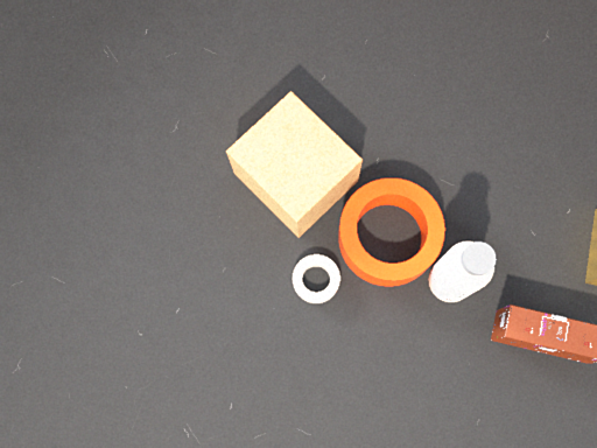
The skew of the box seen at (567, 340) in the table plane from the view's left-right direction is 14°.
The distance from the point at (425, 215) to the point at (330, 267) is 0.12 meters.
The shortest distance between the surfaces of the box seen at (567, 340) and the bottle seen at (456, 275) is 0.03 meters.
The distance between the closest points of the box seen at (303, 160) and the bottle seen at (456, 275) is 0.13 meters.
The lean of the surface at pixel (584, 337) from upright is 90°.
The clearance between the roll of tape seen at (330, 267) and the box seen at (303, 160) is 0.03 meters.
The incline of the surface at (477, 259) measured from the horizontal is 0°.
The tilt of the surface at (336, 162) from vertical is 90°.
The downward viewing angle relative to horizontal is 78°.
